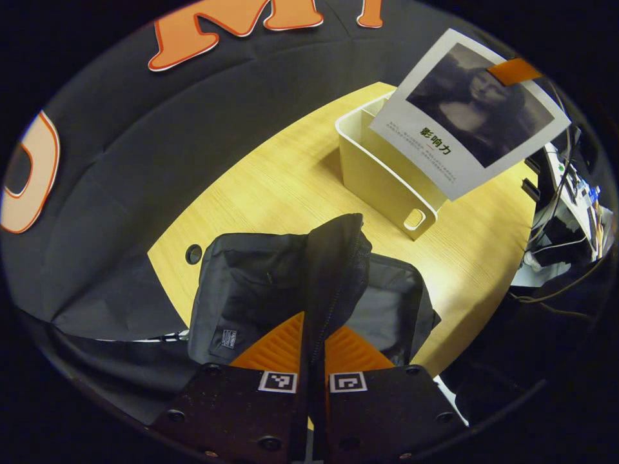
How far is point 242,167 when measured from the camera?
1.705 ft

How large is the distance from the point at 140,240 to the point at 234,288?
14.08 inches

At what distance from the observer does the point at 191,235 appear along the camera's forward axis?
0.474m

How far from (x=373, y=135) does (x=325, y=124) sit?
250 mm

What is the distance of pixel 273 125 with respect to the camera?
1.609 ft

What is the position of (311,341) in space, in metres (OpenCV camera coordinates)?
(0.001, 0.071, 0.102)

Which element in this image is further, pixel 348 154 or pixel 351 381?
pixel 348 154

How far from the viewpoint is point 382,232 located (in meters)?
0.409

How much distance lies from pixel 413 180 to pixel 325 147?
25.4cm

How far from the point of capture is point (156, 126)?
24.4cm

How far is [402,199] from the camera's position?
311 mm

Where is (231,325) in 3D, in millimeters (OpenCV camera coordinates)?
(-127, 175, 289)

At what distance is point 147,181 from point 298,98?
1.453 ft

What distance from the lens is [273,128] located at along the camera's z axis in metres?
0.505

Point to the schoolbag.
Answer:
(256, 289)

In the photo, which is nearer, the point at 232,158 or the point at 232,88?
the point at 232,88

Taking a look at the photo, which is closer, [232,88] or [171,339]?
[232,88]

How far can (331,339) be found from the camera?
0.104 metres
